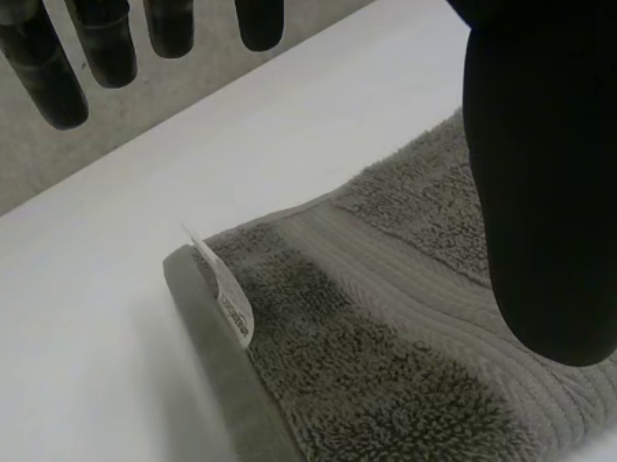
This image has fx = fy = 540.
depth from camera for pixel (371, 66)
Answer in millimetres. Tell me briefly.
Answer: From the lens, pixel (371, 66) is about 512 millimetres away.
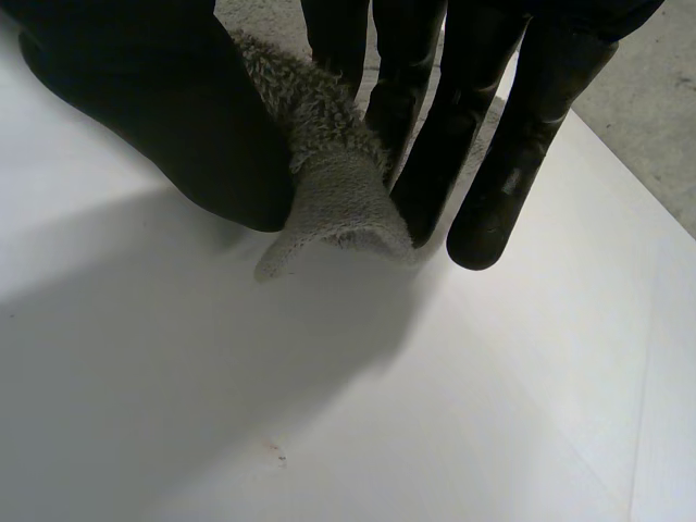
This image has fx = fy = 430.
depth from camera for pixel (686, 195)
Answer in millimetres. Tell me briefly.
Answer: From the lens, pixel (686, 195) is about 565 millimetres away.
